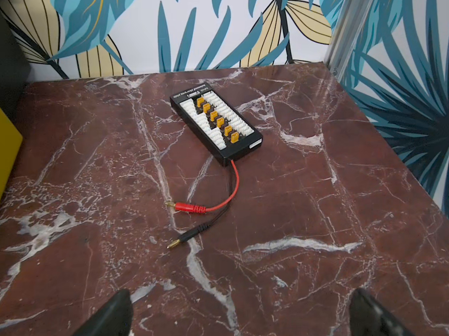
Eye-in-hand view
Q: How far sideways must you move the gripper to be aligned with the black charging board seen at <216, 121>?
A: 0.034 m to the left
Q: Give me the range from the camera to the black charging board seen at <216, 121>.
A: 0.340 m
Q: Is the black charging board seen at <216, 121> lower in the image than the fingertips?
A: no
